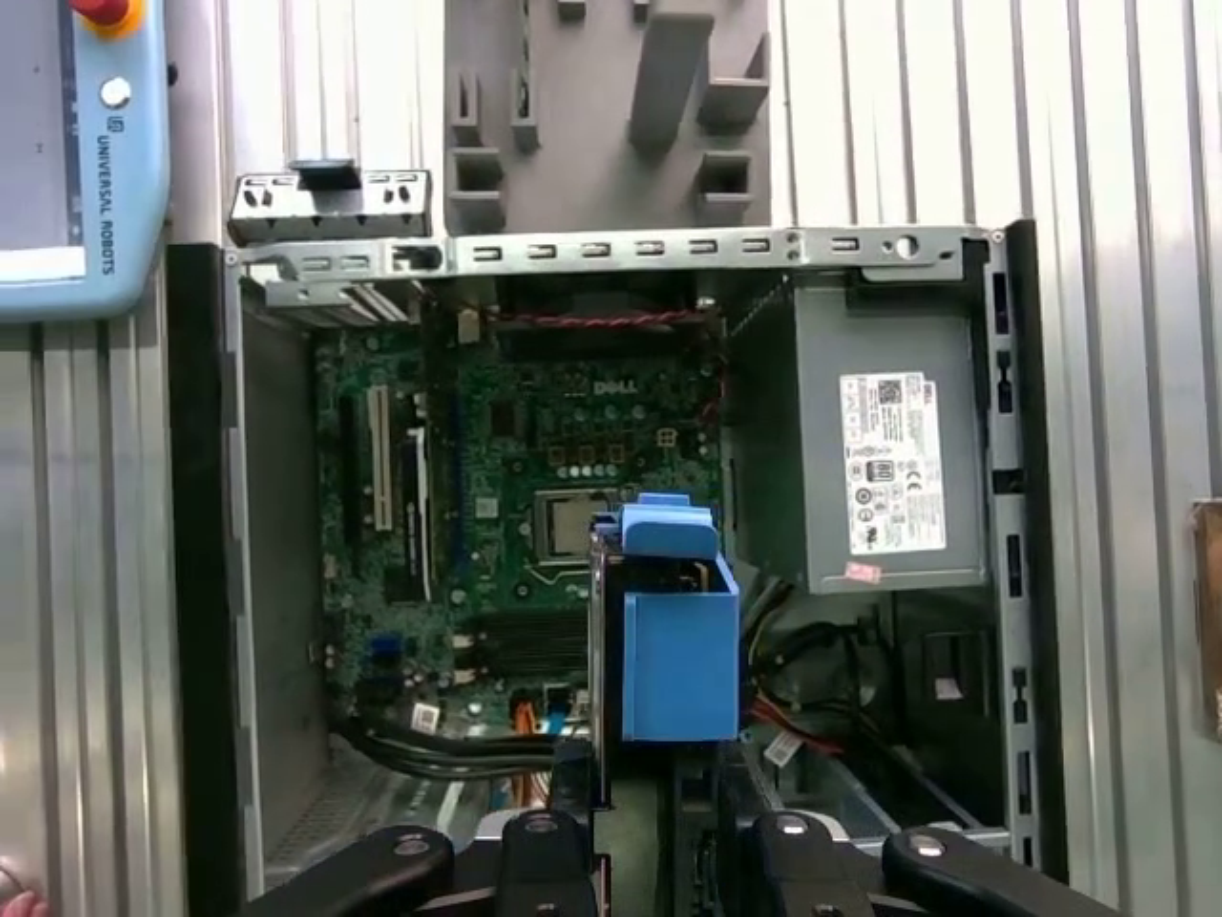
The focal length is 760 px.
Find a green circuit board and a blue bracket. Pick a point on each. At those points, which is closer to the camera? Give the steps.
Green circuit board: at (468, 457), depth ≈ 45.6 cm
Blue bracket: at (680, 635), depth ≈ 12.7 cm
Depths: 12.7 < 45.6
Answer: blue bracket
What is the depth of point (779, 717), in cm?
42.1
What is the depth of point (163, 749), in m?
0.461
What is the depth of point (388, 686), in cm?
44.5
